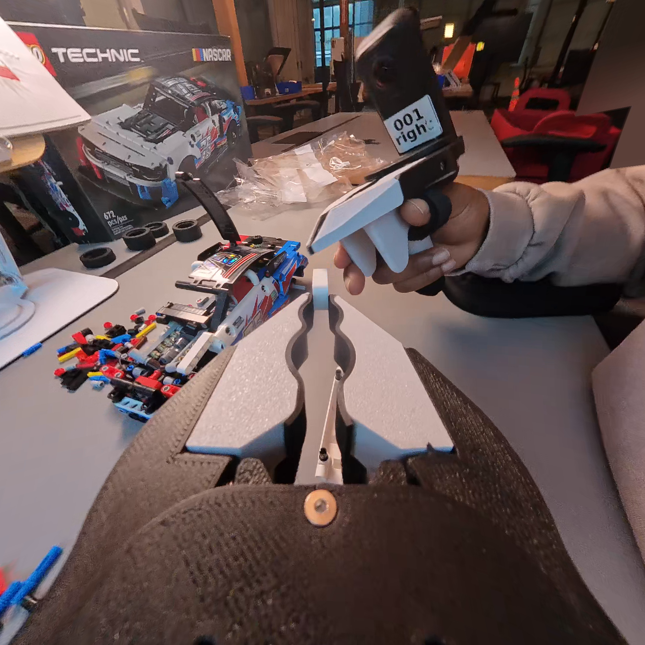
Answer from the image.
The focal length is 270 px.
From the viewpoint of this photo, the spot at [145, 170] is 477 mm away.
From the viewpoint of this photo, the spot at [548, 165] is 804 mm away.
From the viewpoint of this photo, the spot at [39, 229] is 1837 mm away.
From the viewpoint of this photo, the spot at [614, 247] is 245 mm away.
